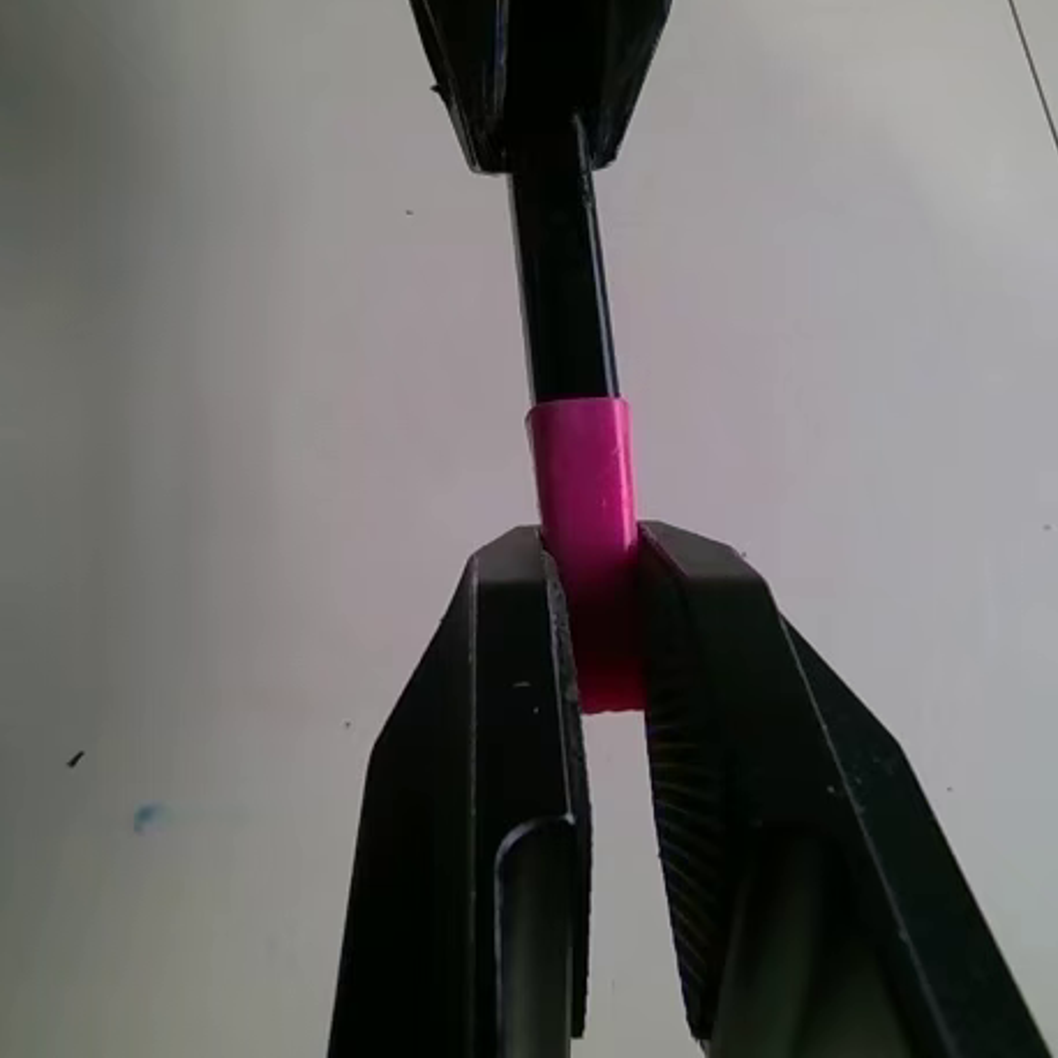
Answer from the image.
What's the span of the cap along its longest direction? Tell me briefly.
I'd say 1.2 inches.
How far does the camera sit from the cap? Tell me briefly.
Somewhere near 3.6 inches.
